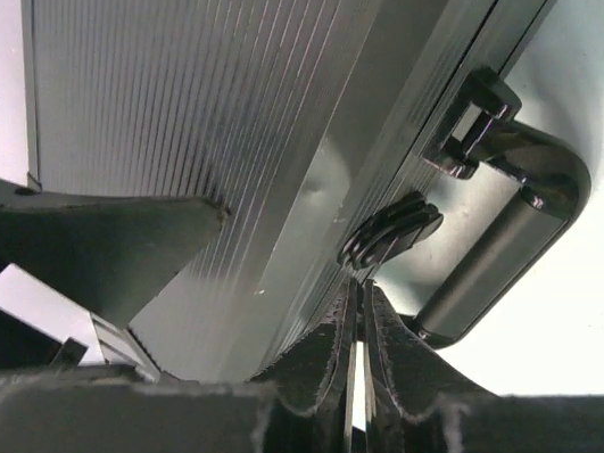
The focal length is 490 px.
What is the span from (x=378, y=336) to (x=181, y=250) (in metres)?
0.12

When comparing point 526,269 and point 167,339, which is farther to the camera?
point 167,339

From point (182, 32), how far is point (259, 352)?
136mm

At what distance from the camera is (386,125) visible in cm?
14.5

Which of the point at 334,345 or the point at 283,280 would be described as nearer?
the point at 334,345

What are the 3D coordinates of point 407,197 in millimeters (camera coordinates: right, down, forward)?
(45, -12, 202)

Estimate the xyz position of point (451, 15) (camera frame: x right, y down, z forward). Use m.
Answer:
(0.039, -0.055, 0.125)

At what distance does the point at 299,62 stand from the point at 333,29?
17 mm

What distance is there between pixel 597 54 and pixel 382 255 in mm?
113

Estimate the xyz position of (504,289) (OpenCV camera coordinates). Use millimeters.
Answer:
(92, 29, 213)

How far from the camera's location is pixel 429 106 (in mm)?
157

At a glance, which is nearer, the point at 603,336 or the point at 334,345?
the point at 334,345

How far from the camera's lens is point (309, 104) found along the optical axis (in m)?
0.15

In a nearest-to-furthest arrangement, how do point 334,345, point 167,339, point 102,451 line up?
1. point 102,451
2. point 334,345
3. point 167,339

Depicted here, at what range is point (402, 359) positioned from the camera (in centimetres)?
8.7

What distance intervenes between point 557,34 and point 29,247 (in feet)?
0.72

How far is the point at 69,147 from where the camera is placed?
279mm

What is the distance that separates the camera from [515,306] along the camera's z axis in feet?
0.74

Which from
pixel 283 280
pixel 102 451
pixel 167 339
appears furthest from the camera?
pixel 167 339

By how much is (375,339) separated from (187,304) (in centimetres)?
16.4

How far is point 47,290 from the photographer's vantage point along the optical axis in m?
0.60

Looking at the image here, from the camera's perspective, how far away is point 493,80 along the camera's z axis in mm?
162

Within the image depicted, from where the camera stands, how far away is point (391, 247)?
0.675ft
